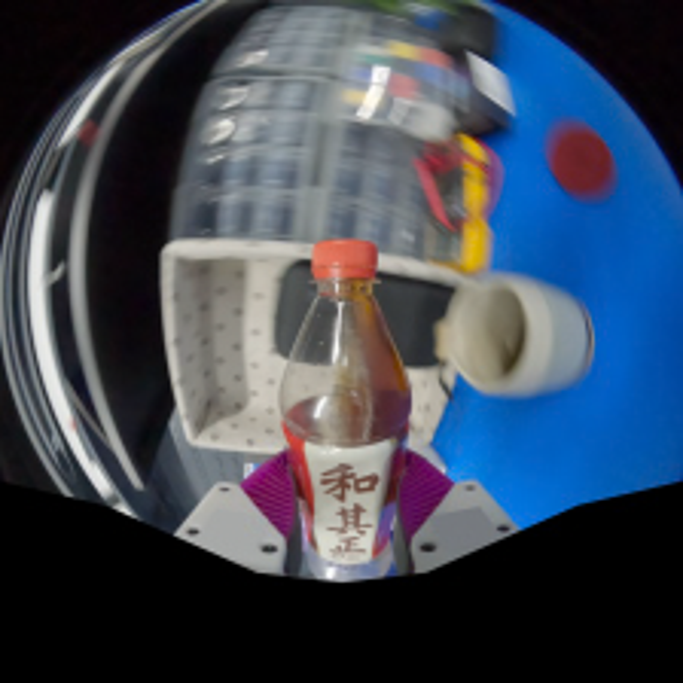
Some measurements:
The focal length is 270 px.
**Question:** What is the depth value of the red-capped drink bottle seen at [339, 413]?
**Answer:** About 3.5 inches.

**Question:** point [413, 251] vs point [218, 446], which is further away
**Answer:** Point [413, 251].

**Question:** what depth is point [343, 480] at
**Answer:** About 3.6 inches.

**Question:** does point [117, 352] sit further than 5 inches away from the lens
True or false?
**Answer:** True.

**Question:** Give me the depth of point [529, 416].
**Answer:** About 10.5 inches.

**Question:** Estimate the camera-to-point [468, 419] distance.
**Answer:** About 15.2 inches.

